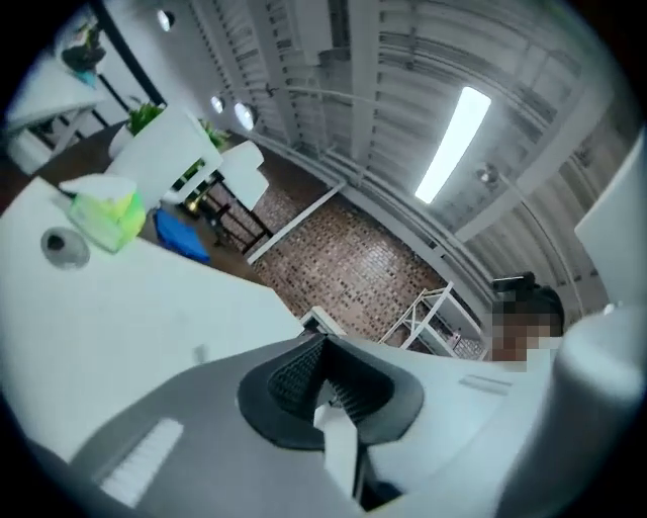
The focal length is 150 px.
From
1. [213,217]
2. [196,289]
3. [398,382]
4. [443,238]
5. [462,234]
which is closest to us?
[398,382]

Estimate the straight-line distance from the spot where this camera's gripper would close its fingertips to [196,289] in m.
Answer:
0.295

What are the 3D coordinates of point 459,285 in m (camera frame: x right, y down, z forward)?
(2.183, 0.439, 1.973)

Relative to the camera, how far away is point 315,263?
233.2 cm

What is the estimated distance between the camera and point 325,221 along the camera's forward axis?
8.458 feet

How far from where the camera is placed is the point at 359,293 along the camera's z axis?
2128 mm

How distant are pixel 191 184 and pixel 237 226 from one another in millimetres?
2565

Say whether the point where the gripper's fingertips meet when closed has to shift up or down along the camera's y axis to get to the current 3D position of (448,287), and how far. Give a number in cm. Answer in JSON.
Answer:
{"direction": "down", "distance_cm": 26.5}

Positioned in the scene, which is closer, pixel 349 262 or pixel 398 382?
pixel 398 382

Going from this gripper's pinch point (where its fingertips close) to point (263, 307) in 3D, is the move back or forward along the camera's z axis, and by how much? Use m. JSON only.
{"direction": "forward", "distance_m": 0.369}

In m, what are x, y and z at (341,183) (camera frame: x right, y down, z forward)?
(0.317, -1.400, 2.666)

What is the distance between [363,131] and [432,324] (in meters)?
2.899

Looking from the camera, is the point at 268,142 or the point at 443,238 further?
the point at 268,142

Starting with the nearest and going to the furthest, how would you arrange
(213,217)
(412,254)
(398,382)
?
(398,382), (213,217), (412,254)

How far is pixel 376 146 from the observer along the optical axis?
6.680ft

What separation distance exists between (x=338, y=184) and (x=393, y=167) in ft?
3.404

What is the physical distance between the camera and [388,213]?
2.522m

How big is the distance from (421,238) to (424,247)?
0.171m

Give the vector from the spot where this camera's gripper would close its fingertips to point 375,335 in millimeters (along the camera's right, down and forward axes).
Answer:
(699, 1004, 1806)

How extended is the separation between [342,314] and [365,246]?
1.095 m

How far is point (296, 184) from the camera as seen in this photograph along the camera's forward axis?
290.0 cm

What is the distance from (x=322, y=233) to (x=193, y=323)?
2378 mm

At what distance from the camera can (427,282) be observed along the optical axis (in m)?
2.084

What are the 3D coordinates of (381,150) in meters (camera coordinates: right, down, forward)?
(0.907, -1.716, 2.034)

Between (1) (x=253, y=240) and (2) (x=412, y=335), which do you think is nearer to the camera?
(2) (x=412, y=335)

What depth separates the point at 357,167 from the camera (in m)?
2.218

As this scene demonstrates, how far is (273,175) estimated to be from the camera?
3056mm
